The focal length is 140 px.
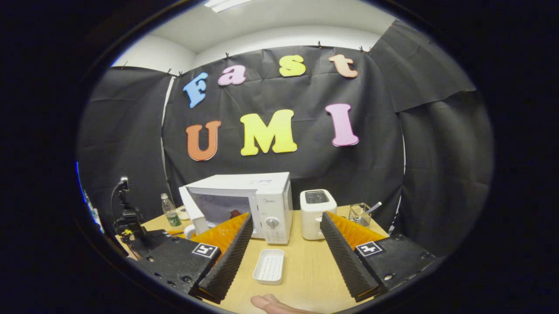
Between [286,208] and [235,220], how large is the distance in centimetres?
35.4

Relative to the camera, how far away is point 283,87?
2.857ft

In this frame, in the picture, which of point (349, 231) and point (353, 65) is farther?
point (353, 65)

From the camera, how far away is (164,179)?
0.903 metres

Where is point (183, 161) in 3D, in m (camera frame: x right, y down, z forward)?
(-0.804, 0.015, 0.944)

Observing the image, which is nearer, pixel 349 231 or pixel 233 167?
pixel 349 231

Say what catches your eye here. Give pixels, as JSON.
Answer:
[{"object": "bright light panel", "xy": [222, 3]}, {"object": "wooden worktop", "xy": [305, 266]}, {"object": "white wall", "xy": [271, 37]}]

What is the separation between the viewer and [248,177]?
649 mm

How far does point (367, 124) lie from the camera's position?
30.03 inches

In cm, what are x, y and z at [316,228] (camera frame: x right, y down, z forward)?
(12.2, 27.5, 43.1)

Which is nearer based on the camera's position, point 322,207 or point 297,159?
point 322,207

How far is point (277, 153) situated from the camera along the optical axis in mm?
880

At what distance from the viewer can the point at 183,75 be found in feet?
3.063

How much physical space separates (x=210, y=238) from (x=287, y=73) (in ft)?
3.728

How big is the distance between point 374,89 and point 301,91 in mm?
555

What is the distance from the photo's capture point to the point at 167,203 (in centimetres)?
43.1

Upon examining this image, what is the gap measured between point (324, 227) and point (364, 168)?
801mm

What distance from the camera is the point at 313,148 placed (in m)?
0.842
